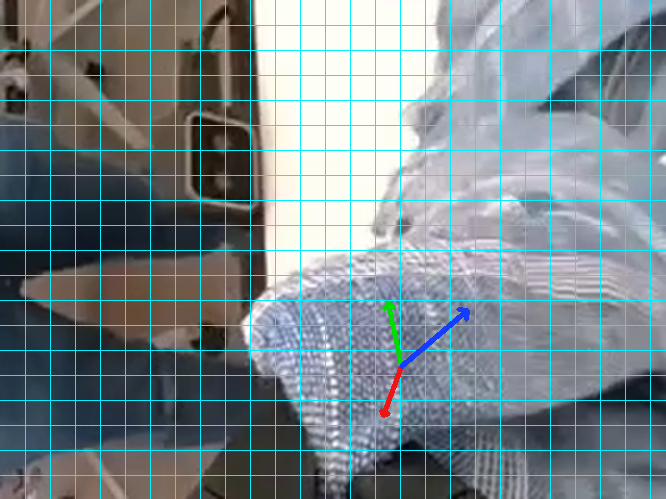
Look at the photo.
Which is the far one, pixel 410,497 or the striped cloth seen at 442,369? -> The striped cloth seen at 442,369
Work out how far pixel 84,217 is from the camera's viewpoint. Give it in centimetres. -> 93.4 cm
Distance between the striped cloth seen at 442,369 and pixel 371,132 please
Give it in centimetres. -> 28.4 cm
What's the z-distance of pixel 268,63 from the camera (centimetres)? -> 41.3 cm
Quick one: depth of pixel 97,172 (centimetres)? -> 96.5 cm
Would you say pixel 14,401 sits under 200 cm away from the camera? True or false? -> True
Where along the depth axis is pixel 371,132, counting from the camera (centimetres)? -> 37.2 cm
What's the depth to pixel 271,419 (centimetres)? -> 8.9 cm
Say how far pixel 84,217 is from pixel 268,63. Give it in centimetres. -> 58.6 cm
